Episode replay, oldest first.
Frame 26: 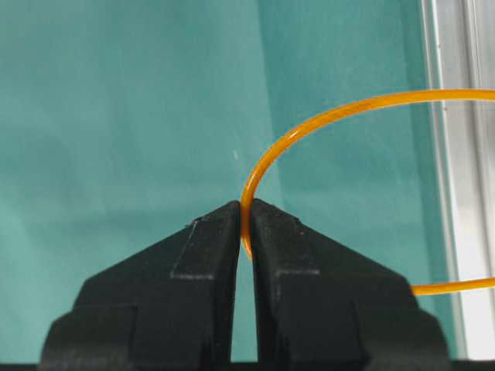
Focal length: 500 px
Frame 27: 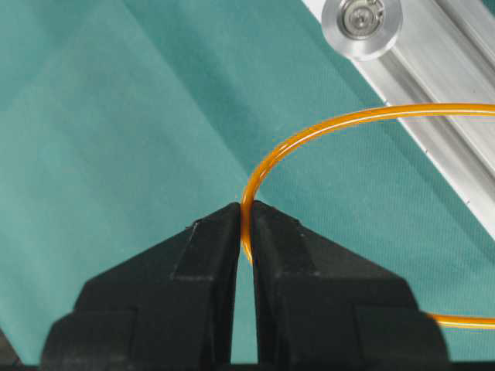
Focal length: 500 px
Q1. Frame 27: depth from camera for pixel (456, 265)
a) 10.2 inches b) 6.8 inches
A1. a) 10.2 inches

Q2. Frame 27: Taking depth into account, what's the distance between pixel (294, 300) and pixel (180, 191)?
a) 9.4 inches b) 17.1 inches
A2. a) 9.4 inches

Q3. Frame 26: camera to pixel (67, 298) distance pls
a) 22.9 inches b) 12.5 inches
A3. b) 12.5 inches

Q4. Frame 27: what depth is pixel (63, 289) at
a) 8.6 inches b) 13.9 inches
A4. b) 13.9 inches

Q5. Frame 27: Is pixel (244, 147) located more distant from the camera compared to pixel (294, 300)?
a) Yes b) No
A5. a) Yes

